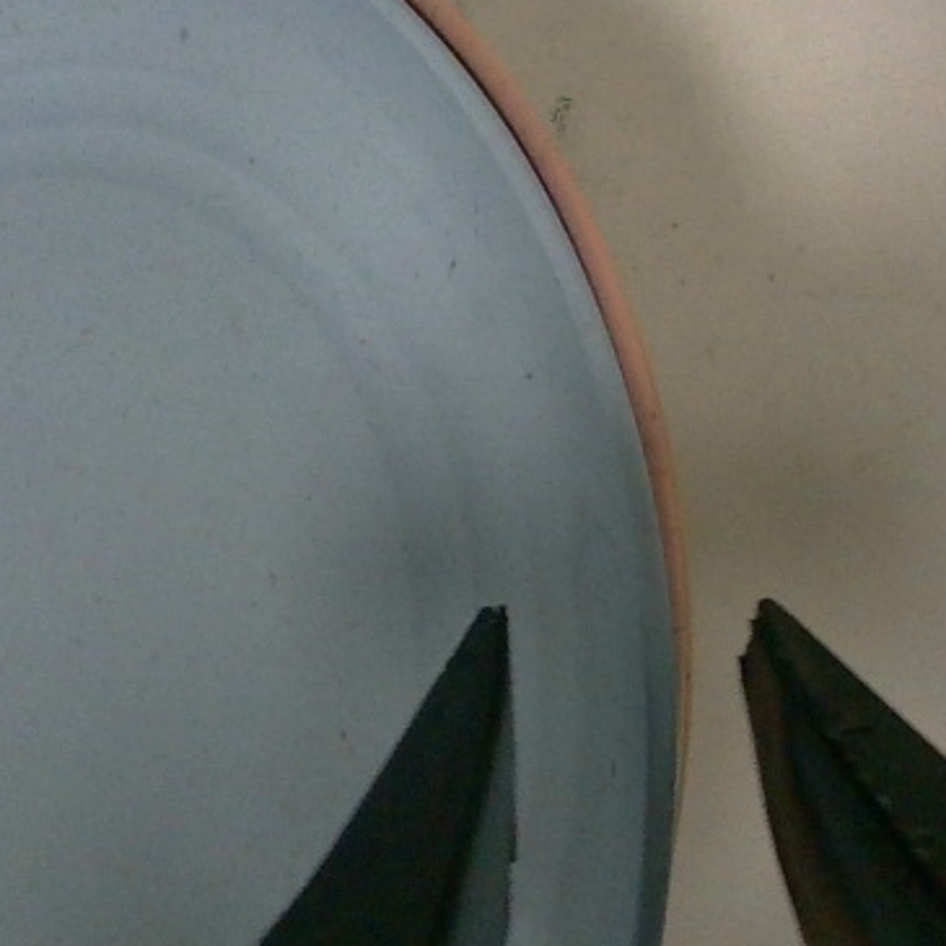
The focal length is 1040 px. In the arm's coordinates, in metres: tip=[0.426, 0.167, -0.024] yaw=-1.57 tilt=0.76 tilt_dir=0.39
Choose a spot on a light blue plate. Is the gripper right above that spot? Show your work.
Light blue plate: at (143, 366)
Spot straight below the gripper: (631, 615)
Gap right in the picture ≈ -0.074 m
Gap up in the picture ≈ 0.034 m
Picture right, in the arm's axes = (cos(yaw), sin(yaw)) = (cos(-1.57), sin(-1.57)) = (0.001, -1.000)
Picture up, in the arm's axes = (-sin(yaw), cos(yaw)) = (1.000, 0.001)
Move = gap right × picture right + gap up × picture up = -0.074 × (0.001, -1.000) + 0.034 × (1.000, 0.001) = (0.034, 0.074) m
New position = tip + move = (0.426, 0.167) + (0.034, 0.074) = (0.460, 0.241) m
Distance to move = √(0.034² + 0.074²) = 0.081 m
Lined up (within 0.02 m)? 0.081 ≥ 0.02, so no
